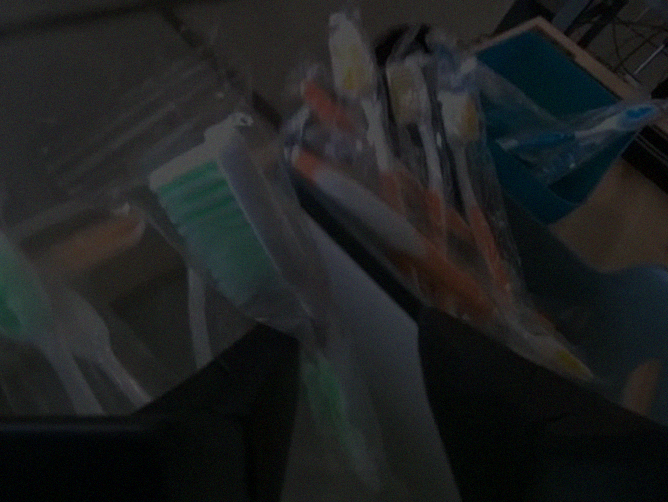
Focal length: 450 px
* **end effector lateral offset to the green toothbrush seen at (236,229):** 2.8 centimetres left.
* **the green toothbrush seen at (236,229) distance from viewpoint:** 9.9 centimetres.
